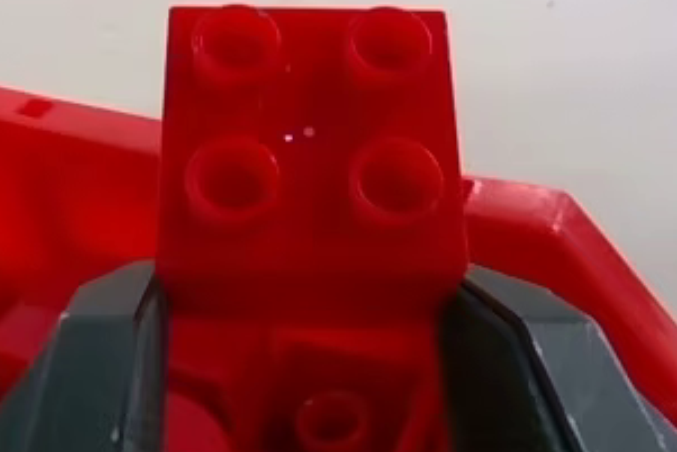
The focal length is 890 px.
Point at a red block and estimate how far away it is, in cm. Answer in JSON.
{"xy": [313, 194], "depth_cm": 9.6}
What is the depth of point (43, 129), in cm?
18.8
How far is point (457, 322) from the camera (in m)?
0.093
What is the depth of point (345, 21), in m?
0.103
